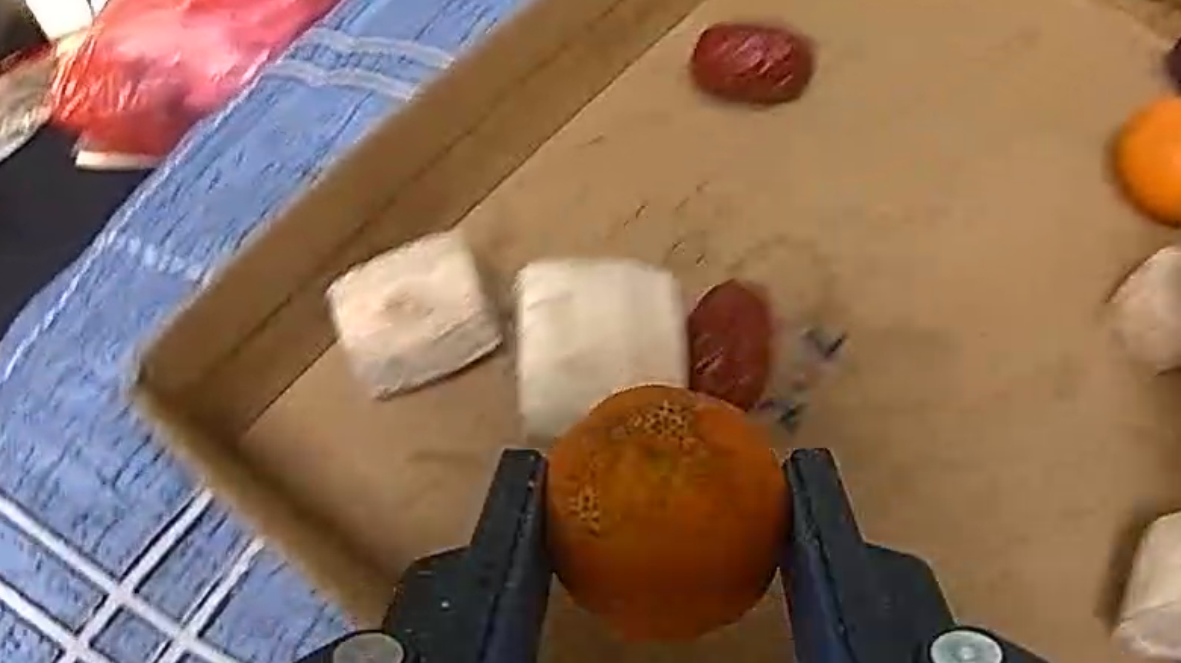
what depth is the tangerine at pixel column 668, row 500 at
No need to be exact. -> The camera is 10 centimetres from the tangerine at pixel column 668, row 500.
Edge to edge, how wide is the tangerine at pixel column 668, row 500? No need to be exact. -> Approximately 3 centimetres.
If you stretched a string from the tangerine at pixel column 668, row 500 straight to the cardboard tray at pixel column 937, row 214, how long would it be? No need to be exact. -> Somewhere around 15 centimetres.
